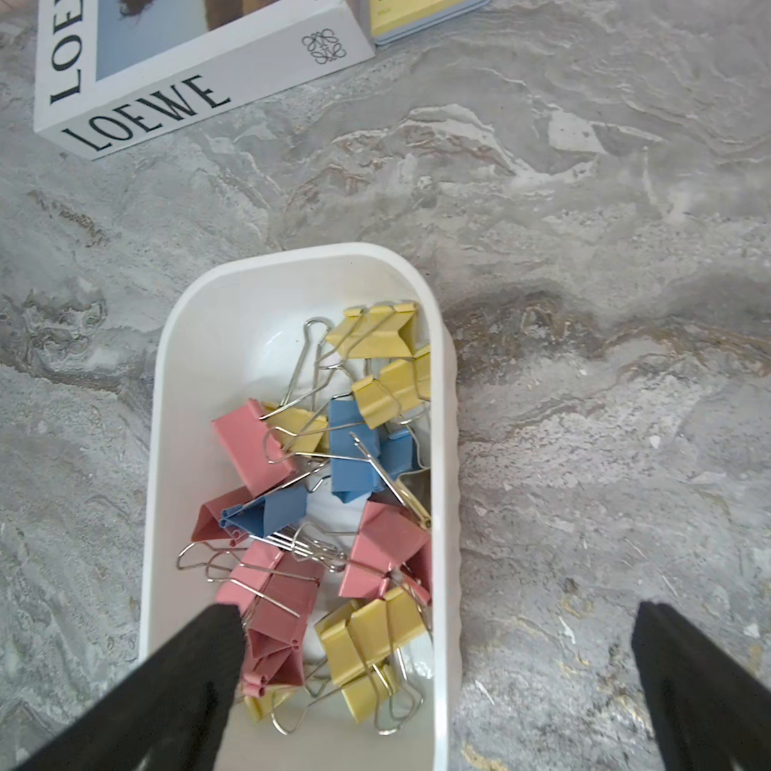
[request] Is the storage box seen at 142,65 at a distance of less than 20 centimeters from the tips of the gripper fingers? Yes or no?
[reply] no
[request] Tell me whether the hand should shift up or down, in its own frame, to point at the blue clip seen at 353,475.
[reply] down
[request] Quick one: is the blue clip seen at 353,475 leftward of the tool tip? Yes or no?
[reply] yes
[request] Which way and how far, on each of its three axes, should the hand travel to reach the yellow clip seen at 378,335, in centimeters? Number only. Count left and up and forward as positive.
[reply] [+3.7, +0.2, +15.9]
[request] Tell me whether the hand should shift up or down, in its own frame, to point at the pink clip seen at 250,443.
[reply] down
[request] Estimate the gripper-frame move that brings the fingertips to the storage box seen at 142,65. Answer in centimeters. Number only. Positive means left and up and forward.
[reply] [+21.2, +13.7, +29.8]
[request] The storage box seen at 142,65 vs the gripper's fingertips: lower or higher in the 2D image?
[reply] higher
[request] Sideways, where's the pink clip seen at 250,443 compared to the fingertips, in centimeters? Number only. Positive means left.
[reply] +11.3
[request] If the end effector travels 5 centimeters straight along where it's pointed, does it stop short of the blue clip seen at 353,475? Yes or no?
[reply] yes
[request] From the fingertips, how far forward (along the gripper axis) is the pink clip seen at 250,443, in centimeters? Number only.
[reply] 14.7
